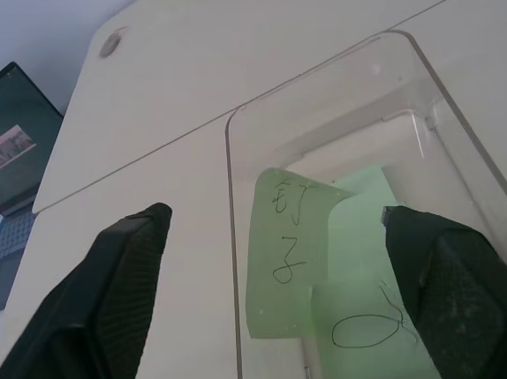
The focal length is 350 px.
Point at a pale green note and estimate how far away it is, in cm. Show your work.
Location: (290, 255)
Edge pixels: (258, 338), (307, 179)
Span in pixels = √((307 − 258)² + (338 − 179)²) = 166 px
True span ≈ 8.8 cm
Depth = focal length × true span ÷ span in pixels = 350 × 8.8 ÷ 166 = 18.6 cm
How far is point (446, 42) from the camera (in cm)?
21.6
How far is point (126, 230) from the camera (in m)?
0.076
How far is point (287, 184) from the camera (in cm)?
18.5
